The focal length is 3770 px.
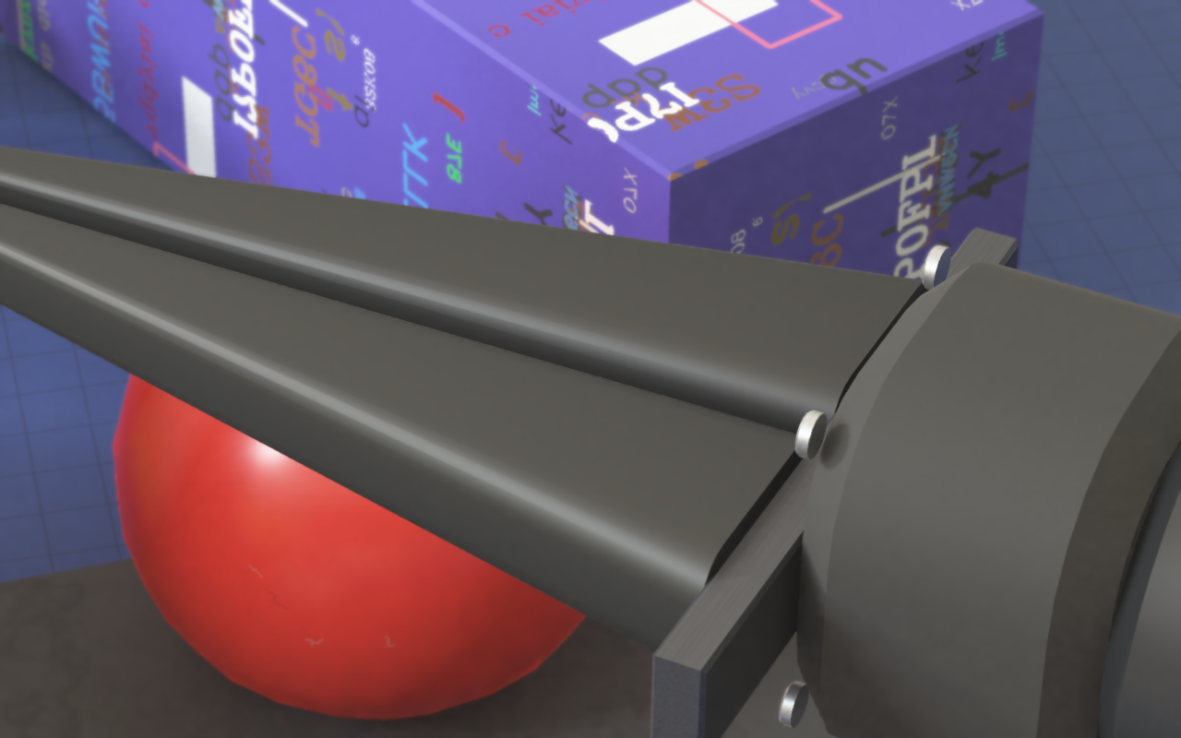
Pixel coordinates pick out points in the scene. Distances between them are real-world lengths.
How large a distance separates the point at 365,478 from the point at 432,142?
0.20 meters

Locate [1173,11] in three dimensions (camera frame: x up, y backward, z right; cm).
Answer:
(7.1, -74.4, 11.5)

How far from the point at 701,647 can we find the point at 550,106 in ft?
0.70

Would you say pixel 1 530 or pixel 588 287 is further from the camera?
pixel 1 530

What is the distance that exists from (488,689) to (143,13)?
0.18 meters

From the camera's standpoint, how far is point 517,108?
0.59 meters

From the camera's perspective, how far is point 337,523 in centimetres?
52.7

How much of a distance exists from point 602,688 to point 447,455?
0.18m

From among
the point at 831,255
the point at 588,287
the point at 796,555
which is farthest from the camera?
the point at 831,255

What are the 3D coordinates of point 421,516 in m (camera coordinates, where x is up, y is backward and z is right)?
(-0.016, -0.410, -0.018)

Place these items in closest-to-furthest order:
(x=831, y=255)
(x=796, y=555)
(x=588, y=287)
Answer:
(x=796, y=555) < (x=588, y=287) < (x=831, y=255)

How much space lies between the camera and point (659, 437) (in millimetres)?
404

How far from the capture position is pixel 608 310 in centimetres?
42.4

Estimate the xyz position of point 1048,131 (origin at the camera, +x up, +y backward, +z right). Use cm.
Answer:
(4.5, -70.9, 8.6)

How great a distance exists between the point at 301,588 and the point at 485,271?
112 millimetres

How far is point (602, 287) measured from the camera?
1.403 ft

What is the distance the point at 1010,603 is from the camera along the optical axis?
378mm

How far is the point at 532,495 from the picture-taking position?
0.40 m

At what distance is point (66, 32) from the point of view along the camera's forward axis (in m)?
0.70

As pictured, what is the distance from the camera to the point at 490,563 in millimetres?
407

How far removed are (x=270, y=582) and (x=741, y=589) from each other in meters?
0.16

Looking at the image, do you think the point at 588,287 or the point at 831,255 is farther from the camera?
the point at 831,255
